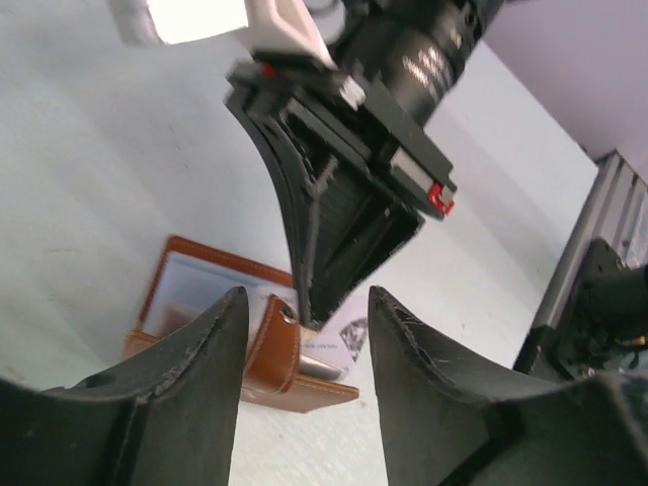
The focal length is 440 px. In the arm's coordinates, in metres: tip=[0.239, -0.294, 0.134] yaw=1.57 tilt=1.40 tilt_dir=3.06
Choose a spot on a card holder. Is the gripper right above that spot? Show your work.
Card holder: at (200, 270)
Spot straight below the gripper: (262, 332)
Offset right in the picture ≈ -0.015 m
Offset up in the picture ≈ 0.059 m
Picture right, in the arm's axes = (cos(yaw), sin(yaw)) = (cos(1.57), sin(1.57)) = (0.001, 1.000)
Picture up, in the arm's axes = (-sin(yaw), cos(yaw)) = (-1.000, 0.001)
Move = offset right × picture right + offset up × picture up = -0.015 × (0.001, 1.000) + 0.059 × (-1.000, 0.001) = (-0.059, -0.015) m
Goal = tip + move = (0.239, -0.294) + (-0.059, -0.015) = (0.180, -0.309) m
Distance to move = √((-0.059)² + (-0.015)²) = 0.061 m
Lined up (within 0.02 m)? 0.061 ≥ 0.02, so no
